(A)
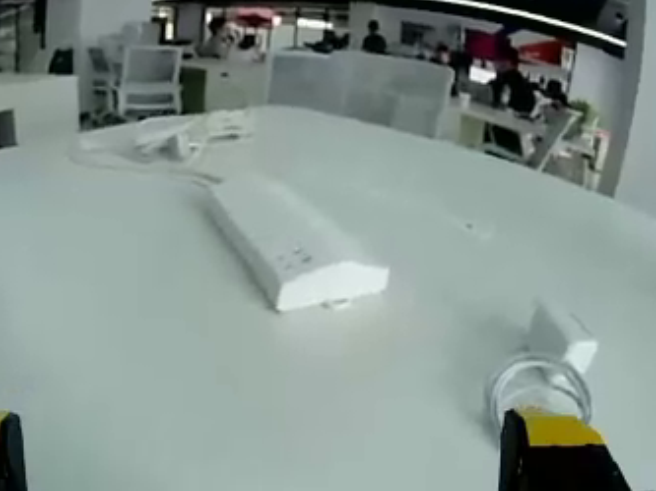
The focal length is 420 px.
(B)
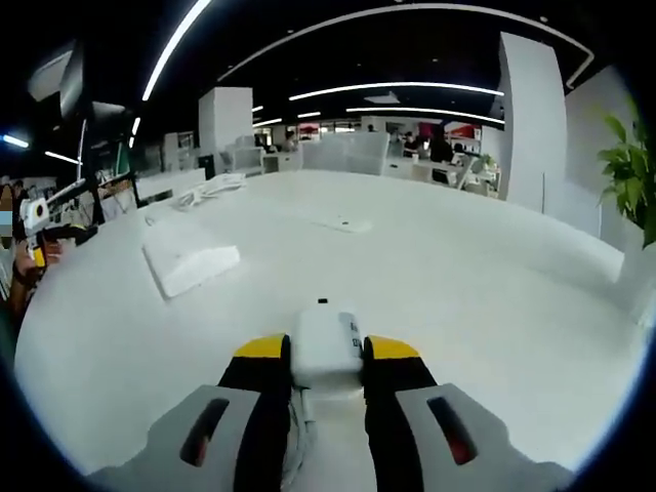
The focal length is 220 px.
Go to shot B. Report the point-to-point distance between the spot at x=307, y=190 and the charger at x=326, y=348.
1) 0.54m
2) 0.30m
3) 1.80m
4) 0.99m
1)
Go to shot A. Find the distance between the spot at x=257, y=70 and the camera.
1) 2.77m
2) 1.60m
1)
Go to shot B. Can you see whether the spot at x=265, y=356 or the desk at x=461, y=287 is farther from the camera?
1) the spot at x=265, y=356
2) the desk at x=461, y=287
2)
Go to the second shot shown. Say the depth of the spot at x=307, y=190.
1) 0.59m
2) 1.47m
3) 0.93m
1)
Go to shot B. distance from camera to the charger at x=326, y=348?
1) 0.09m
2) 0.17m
1)
